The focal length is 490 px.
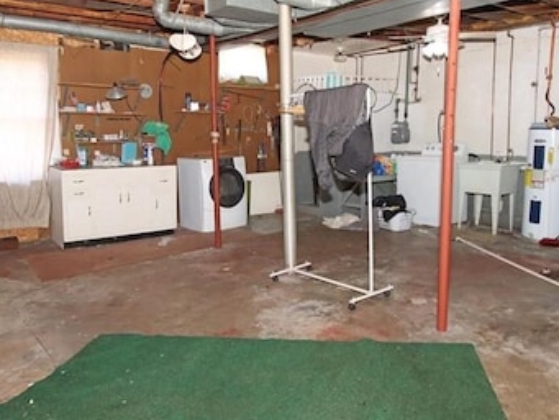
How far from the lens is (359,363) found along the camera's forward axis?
9.02 feet

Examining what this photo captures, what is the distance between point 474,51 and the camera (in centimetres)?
671

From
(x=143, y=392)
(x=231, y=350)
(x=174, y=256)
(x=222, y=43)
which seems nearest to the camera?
(x=143, y=392)

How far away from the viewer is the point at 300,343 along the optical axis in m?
3.02

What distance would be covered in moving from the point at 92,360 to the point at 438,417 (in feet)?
6.22

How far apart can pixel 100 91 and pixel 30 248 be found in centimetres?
216

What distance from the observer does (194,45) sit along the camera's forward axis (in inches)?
202

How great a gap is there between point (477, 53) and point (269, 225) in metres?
3.71

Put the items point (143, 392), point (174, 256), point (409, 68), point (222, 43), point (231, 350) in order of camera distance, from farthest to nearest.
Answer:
point (409, 68) → point (222, 43) → point (174, 256) → point (231, 350) → point (143, 392)

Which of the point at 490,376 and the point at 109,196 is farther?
the point at 109,196

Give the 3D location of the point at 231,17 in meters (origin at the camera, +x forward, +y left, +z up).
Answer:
(4.48, 0.44, 1.80)

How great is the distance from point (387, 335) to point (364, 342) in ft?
0.70

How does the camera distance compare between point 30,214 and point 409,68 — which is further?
point 409,68

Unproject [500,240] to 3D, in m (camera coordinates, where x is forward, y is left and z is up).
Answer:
(5.62, -2.52, -0.34)

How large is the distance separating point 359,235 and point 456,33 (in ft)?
11.0

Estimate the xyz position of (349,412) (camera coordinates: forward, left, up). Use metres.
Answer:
(2.30, -0.32, -0.93)

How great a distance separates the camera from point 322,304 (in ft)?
12.1

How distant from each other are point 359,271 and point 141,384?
2.44 m

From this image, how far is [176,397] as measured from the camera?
2.44 m

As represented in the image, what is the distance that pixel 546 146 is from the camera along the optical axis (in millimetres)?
5368

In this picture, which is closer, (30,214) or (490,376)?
(490,376)

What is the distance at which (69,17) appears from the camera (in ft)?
18.2

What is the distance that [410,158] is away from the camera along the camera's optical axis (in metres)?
6.54
